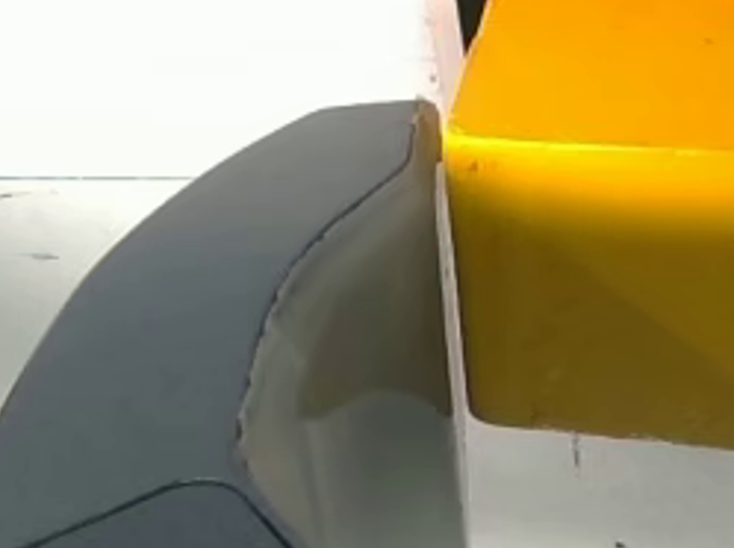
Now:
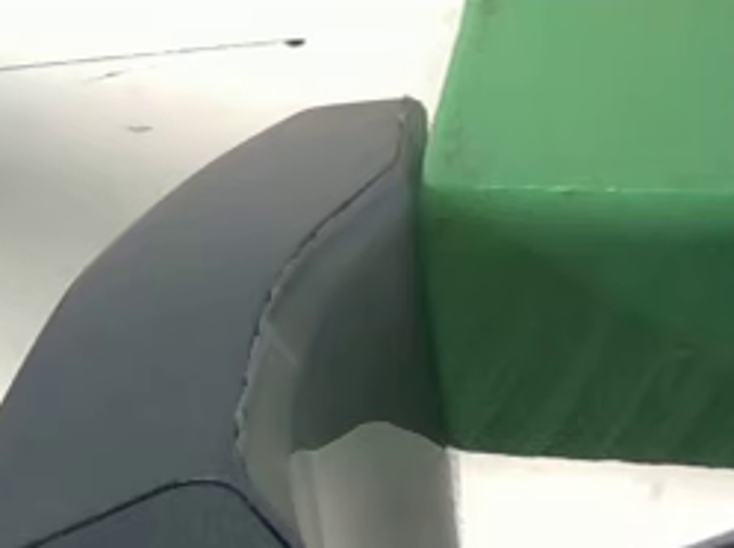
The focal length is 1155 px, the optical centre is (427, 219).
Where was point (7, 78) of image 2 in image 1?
out of view
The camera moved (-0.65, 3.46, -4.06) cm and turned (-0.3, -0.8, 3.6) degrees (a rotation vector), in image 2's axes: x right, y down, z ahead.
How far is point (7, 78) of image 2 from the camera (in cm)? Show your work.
In image 1: out of view, so can't triangulate
Estimated depth ≈ 29.0 cm
